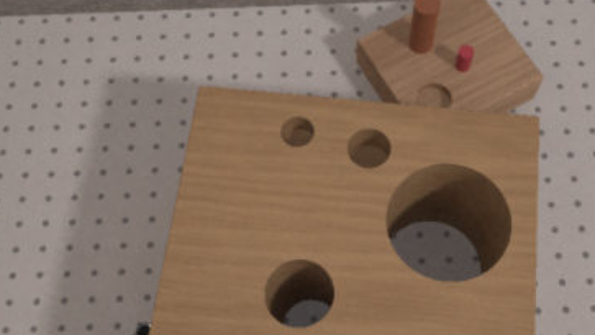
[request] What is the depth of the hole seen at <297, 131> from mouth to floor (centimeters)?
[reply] 1.1 cm.
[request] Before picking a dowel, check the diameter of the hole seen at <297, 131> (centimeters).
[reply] 1.4 cm.
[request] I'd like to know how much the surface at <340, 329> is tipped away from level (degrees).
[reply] 0 deg.
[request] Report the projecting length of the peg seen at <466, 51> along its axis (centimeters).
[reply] 1.2 cm.
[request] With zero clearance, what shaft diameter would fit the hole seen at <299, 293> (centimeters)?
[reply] 2.7 cm.
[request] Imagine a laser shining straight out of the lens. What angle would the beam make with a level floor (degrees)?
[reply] 66 deg.
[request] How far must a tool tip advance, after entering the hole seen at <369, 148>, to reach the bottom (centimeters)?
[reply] 1.6 cm.
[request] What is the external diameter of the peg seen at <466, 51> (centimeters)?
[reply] 0.8 cm.
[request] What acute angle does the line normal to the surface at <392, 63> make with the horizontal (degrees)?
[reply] 90 deg.
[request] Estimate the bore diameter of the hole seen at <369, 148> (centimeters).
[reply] 1.8 cm.
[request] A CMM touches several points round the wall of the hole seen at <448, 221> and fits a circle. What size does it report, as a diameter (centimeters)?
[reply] 5.0 cm.
